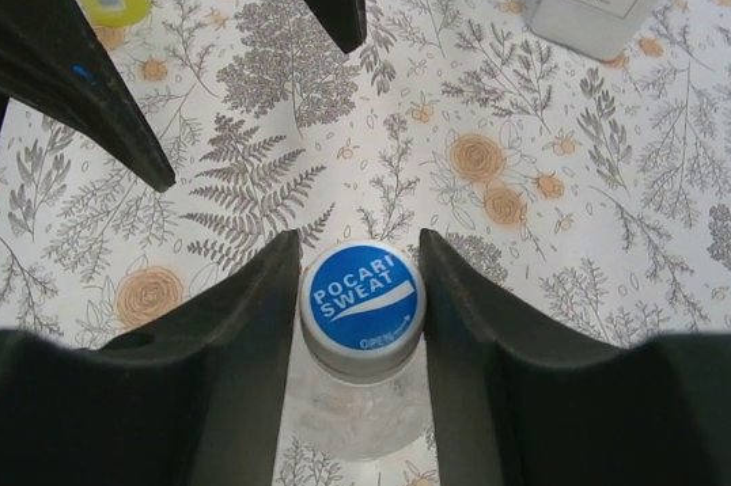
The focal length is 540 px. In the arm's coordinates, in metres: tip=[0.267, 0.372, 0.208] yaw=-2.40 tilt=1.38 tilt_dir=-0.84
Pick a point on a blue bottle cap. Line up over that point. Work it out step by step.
Blue bottle cap: pixel (364, 291)
Spot straight below the gripper: (335, 362)
Gap right in the image: about 0.000 m
Gap up in the image: about -0.021 m (measured parallel to the ground, though from here the point appears above the landing spot)
Image right, in the arm's axes = (cos(yaw), sin(yaw)) = (cos(-2.40), sin(-2.40)) = (-0.737, -0.675)
Image up, in the arm's axes = (-sin(yaw), cos(yaw)) = (0.675, -0.737)
Move = gap right * image right + gap up * image up = 0.000 * (-0.737, -0.675) + (-0.021) * (0.675, -0.737) = (-0.014, 0.015) m
New position = tip + move = (0.267, 0.372) + (-0.014, 0.015) = (0.253, 0.387) m
Length of the move = sqrt((-0.014)^2 + 0.015^2) = 0.021 m
Lined up already (within 0.02 m)? 0.021 >= 0.02, so no
